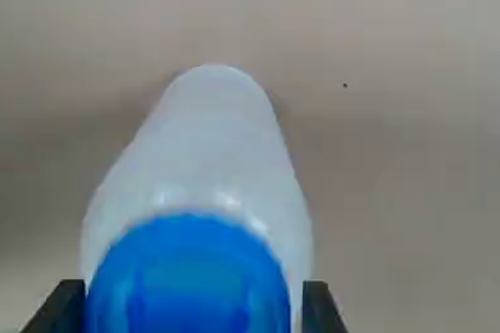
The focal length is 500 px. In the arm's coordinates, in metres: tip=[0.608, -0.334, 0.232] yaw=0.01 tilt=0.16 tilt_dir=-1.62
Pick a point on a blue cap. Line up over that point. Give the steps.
Blue cap: at (189, 316)
Where the gripper would land: (196, 298)
Gap right in the picture ≈ 0.001 m
Gap up in the picture ≈ 0.018 m, after correcting for the viewing angle (in raw pixels, the point is below the landing spot)
Picture right, in the arm's axes = (cos(yaw), sin(yaw)) = (cos(0.01), sin(0.01)) = (1.000, 0.010)
Picture up, in the arm's axes = (-sin(yaw), cos(yaw)) = (-0.010, 1.000)
Move = gap right · picture right + gap up · picture up = 0.001 · (1.000, 0.010) + 0.018 · (-0.010, 1.000) = (0.001, 0.018) m
New position = tip + move = (0.608, -0.334) + (0.001, 0.018) = (0.609, -0.316) m
Distance to move = √(0.001² + 0.018²) = 0.018 m
Already lined up (within 0.02 m)? 0.018 < 0.02, so yes
